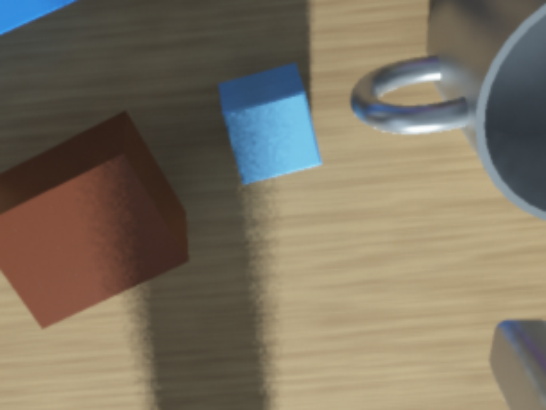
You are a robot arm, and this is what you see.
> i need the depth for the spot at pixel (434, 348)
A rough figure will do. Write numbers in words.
fifty-two centimetres
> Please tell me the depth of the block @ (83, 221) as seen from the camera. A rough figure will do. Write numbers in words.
forty-two centimetres
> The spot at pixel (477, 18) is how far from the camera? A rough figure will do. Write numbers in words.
forty centimetres
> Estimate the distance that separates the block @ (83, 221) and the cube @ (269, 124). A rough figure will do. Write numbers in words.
eight centimetres
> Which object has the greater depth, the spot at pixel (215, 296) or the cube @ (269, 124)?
the spot at pixel (215, 296)
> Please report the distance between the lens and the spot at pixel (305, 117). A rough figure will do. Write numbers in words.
forty-two centimetres
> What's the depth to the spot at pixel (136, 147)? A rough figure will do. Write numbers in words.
forty-four centimetres
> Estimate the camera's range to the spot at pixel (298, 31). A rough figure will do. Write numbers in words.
forty-four centimetres
